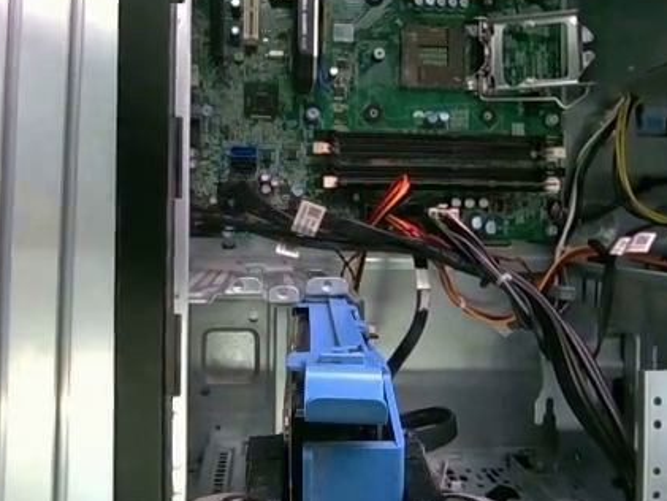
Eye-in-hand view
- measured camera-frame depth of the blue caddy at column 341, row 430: 132 millimeters
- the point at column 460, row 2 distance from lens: 396 millimeters
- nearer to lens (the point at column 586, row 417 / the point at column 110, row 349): the point at column 586, row 417
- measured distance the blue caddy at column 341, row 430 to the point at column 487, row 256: 235 millimeters
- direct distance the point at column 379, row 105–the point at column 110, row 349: 231 millimeters
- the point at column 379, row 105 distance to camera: 397 millimeters
